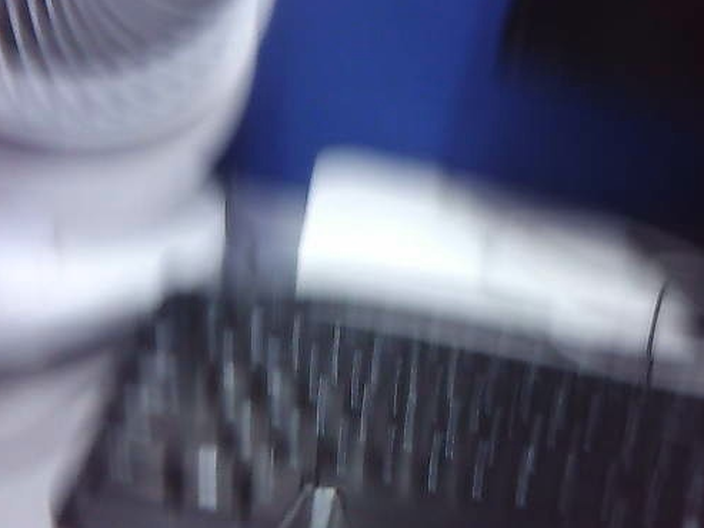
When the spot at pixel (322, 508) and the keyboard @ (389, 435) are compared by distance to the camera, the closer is the spot at pixel (322, 508).
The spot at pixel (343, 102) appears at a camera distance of 54 cm.
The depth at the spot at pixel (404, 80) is 52 cm.
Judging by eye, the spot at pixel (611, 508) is 27 cm from the camera.
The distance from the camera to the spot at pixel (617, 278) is 50 cm.
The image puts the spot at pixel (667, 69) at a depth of 39 cm.
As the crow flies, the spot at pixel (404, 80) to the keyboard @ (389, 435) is 33 cm.
